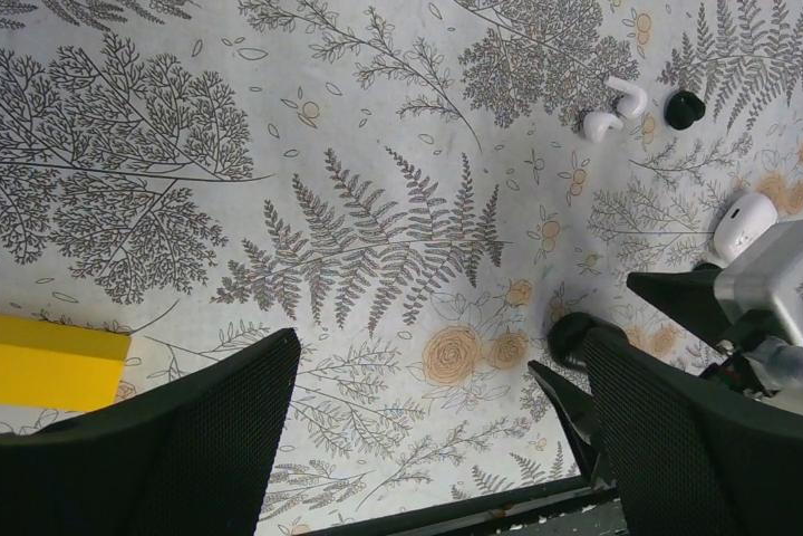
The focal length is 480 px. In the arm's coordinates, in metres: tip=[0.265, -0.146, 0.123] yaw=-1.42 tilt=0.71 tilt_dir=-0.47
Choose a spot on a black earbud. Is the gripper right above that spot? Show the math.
Black earbud: pixel (686, 106)
Going straight down, the gripper lands at: (348, 248)
Offset right in the picture ≈ 0.216 m
Offset up in the picture ≈ 0.071 m
Picture right, in the arm's axes = (cos(yaw), sin(yaw)) = (cos(-1.42), sin(-1.42)) = (0.150, -0.989)
Picture up, in the arm's axes = (-sin(yaw), cos(yaw)) = (0.989, 0.150)
Move = offset right × picture right + offset up × picture up = 0.216 × (0.150, -0.989) + 0.071 × (0.989, 0.150) = (0.103, -0.203) m
New position = tip + move = (0.265, -0.146) + (0.103, -0.203) = (0.368, -0.349) m
Length of the move = √(0.103² + (-0.203)²) = 0.228 m
Lined up (within 0.02 m)? 0.228 ≥ 0.02, so no
